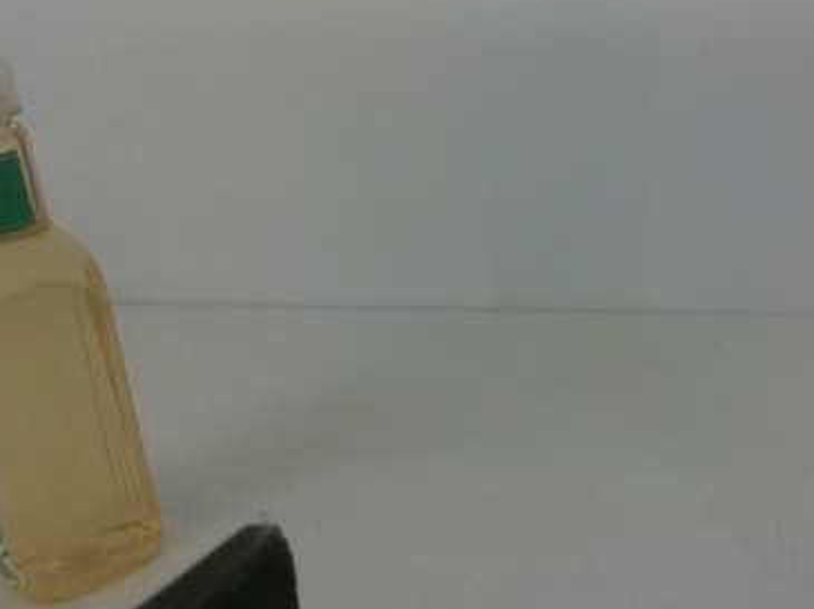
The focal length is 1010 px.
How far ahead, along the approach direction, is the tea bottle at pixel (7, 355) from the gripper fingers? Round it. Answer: Roughly 23 cm ahead of the tips.
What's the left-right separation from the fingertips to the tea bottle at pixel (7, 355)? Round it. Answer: 20 cm left, roughly.
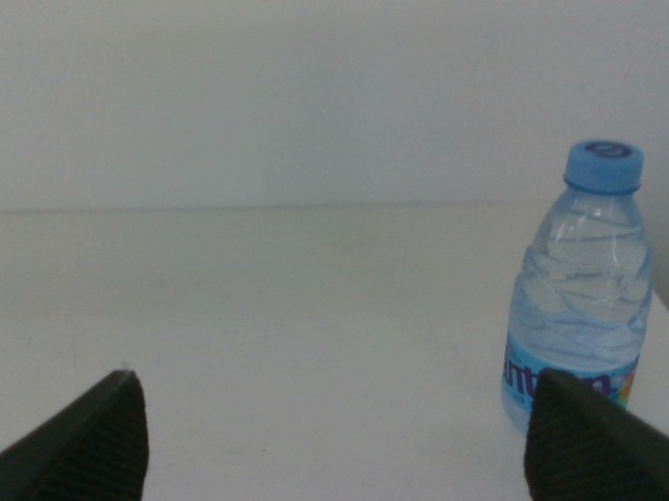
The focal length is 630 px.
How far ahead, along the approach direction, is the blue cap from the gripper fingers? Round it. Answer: Roughly 17 cm ahead of the tips.
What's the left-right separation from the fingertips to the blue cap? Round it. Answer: 12 cm right, roughly.
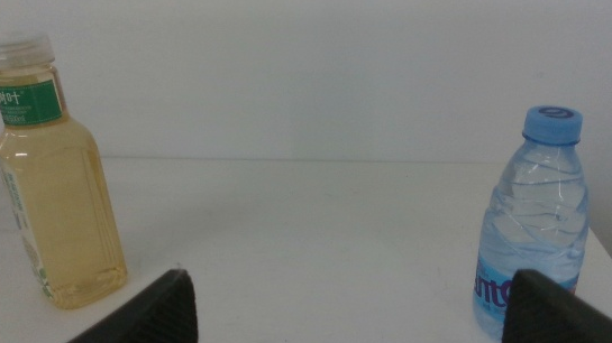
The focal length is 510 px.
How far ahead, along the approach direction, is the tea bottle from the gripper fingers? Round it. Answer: Roughly 23 cm ahead of the tips.
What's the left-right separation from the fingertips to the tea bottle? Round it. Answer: 19 cm left, roughly.
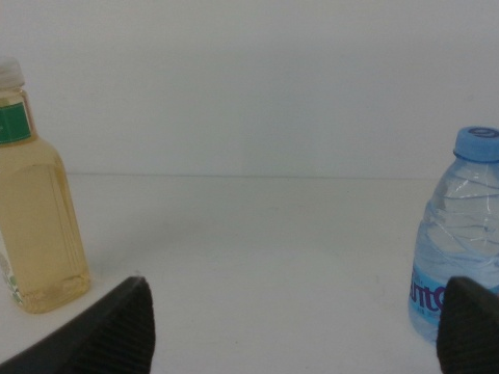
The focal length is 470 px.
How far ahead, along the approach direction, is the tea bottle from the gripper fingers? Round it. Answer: Roughly 23 cm ahead of the tips.
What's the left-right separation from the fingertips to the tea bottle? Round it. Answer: 19 cm left, roughly.
